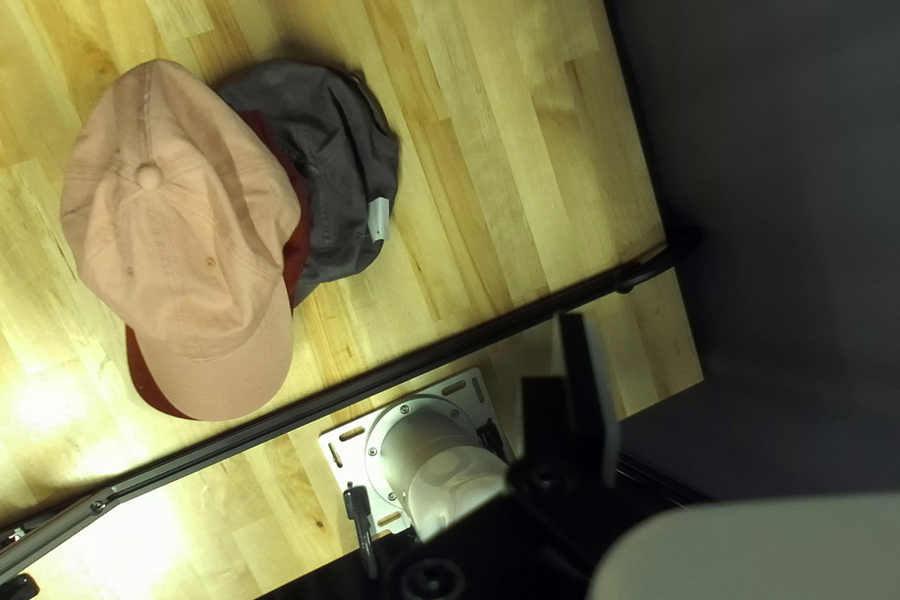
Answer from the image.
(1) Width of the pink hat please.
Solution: approximately 16.7 cm
